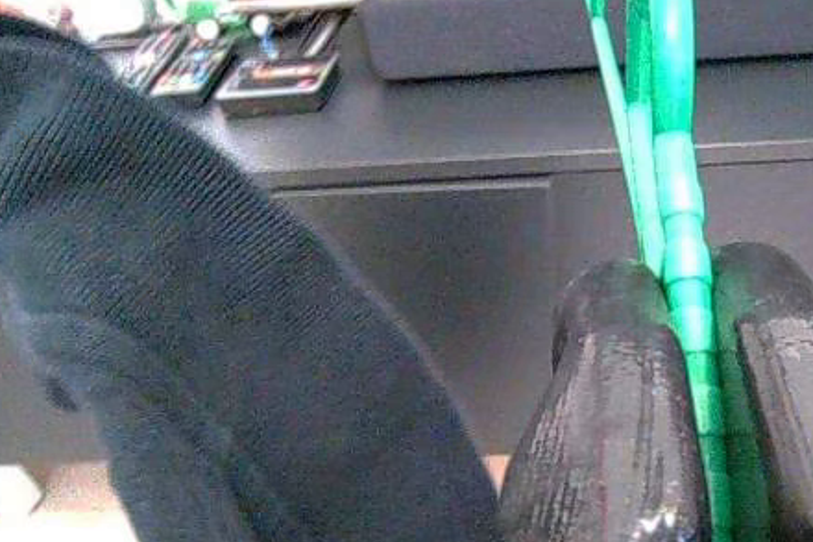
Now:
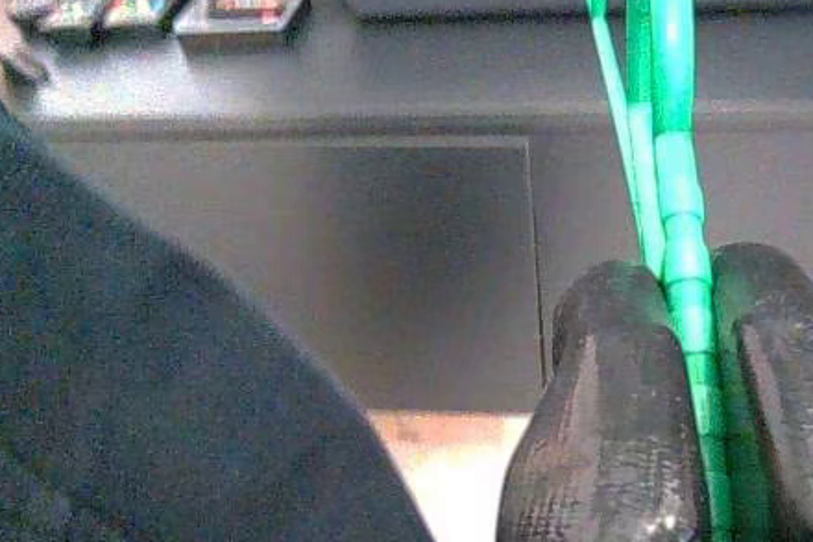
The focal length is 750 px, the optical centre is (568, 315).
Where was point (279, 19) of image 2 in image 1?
[313, 83]
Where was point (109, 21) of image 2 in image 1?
[155, 92]
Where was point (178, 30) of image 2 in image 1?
[219, 97]
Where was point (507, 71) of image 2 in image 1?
[525, 121]
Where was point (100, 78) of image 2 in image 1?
hidden
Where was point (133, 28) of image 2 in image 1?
[175, 98]
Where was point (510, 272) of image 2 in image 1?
[533, 310]
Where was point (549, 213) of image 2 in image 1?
[569, 251]
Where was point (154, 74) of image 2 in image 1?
hidden
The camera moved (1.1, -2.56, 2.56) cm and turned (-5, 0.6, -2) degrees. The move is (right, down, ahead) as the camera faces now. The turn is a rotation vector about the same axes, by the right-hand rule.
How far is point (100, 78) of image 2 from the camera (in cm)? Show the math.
Match in image 1: hidden, so can't triangulate
Estimated depth ~ 59.9 cm
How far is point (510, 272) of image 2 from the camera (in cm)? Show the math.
Match in image 1: (533, 310)
Lens distortion: small
Corrected for the turn = (533, 310) rotated by (5, -0.6, 2) degrees = (526, 243)
Parallax in y = 243 - 272 = -29 px
Pixels from centre = 243 - 315 = -72 px
Depth = (focal length * move down - pixels from centre * move ahead) / parallax = (750 * (-2.56) - (-72) * 2.56) / (-29) = (-1920 - (-184.32)) / (-29) = -1735.68 / (-29) = 59.9 cm
